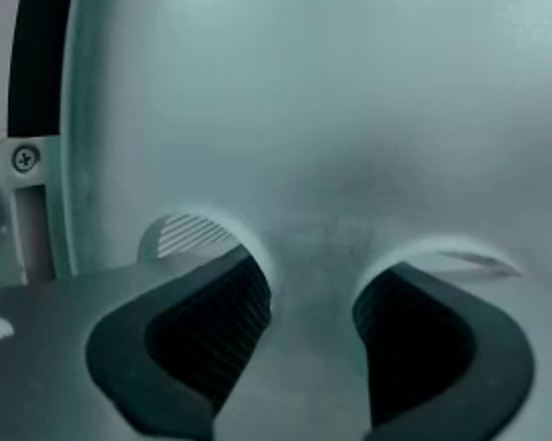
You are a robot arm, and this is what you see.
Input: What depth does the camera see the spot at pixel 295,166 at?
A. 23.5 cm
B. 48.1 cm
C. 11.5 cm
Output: C
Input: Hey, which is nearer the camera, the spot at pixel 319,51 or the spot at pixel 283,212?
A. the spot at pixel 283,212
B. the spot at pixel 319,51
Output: B
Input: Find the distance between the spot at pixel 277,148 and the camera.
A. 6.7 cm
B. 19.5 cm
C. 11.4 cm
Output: C
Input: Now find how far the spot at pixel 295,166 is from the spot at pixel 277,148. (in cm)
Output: 1.0 cm
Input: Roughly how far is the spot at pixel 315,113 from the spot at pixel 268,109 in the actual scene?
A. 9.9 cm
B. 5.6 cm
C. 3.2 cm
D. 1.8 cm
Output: D
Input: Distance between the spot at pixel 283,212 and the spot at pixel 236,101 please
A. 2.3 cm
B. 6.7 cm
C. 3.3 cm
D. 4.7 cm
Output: D
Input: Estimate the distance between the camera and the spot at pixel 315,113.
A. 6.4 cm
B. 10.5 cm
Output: B
